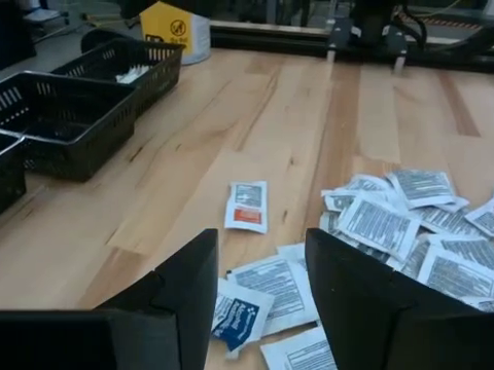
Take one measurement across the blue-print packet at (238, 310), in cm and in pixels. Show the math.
Physical size ≈ 3.7 cm
Endpoints: (226, 347), (247, 288)
Size in the image = √((247 - 226)² + (347 - 288)²) = 63 px
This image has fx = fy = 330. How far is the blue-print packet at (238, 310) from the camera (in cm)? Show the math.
Distance from the camera = focal length · physical size / size in the image = 330 · 3.7 / 63 = 19.4 cm
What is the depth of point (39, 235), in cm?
25.4
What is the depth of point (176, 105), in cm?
42.9
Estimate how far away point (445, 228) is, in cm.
24.7
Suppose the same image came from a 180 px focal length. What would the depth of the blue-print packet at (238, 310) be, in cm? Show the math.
Distance from the camera = focal length · physical size / size in the image = 180 · 3.7 / 63 = 10.6 cm
